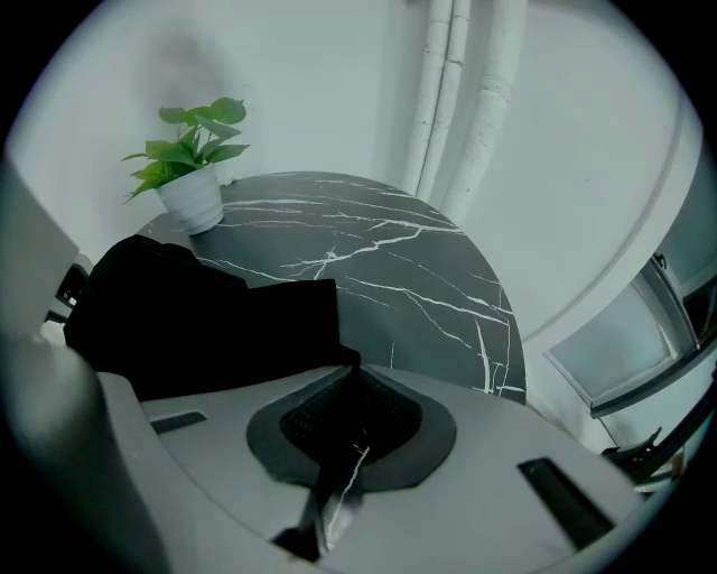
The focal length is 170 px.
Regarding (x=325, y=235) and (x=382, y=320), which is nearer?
(x=382, y=320)

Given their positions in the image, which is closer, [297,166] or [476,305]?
[476,305]

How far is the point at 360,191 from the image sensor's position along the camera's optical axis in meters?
0.343

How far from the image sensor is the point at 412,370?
11.5 centimetres

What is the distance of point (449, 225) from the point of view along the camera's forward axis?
26.7cm

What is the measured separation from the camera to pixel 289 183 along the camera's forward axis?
371 mm

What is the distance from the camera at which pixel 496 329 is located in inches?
5.45

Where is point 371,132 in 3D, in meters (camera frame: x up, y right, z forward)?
(0.653, 0.059, 0.577)

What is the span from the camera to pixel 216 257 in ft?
0.596

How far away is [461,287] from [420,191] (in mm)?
481

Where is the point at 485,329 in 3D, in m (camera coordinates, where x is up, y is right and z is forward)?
(-0.042, 0.124, 0.138)

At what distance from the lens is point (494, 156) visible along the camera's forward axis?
306 millimetres

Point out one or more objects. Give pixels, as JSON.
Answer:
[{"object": "soft black cloth bag", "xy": [191, 314]}]

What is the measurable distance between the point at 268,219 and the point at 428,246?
0.818ft

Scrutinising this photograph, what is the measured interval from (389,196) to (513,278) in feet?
1.842

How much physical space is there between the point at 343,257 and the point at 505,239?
1.917 feet

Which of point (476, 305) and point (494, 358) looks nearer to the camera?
point (494, 358)

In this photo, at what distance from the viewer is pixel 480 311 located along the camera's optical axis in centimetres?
15.2
